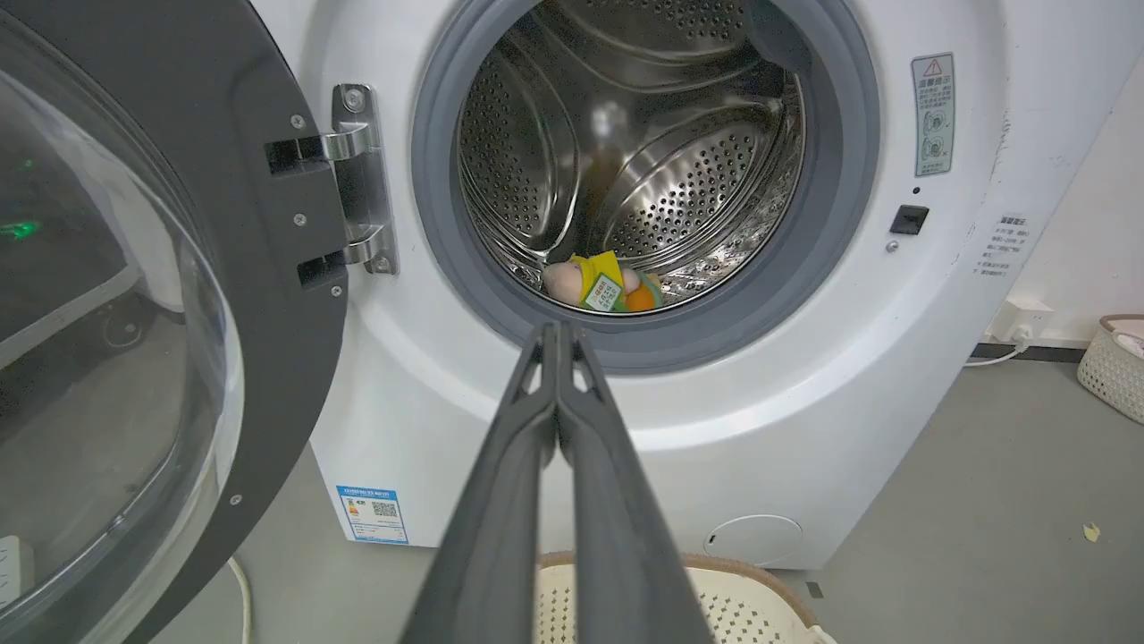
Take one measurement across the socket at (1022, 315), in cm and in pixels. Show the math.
Physical span ≈ 10.4 cm
Opposite edges: (1009, 341), (1032, 299)
Span in pixels = √((1032 − 1009)² + (341 − 299)²) = 48 px
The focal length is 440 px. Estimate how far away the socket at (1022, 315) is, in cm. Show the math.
Depth = focal length × physical span / span in pixels = 440 × 10.4 / 48 = 95.3 cm
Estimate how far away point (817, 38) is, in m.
0.26
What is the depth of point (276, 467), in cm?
31.2
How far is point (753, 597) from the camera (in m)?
0.42
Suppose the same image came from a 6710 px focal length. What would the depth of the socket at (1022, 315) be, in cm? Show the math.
Depth = focal length × physical span / span in pixels = 6710 × 10.4 / 48 = 1453.8 cm
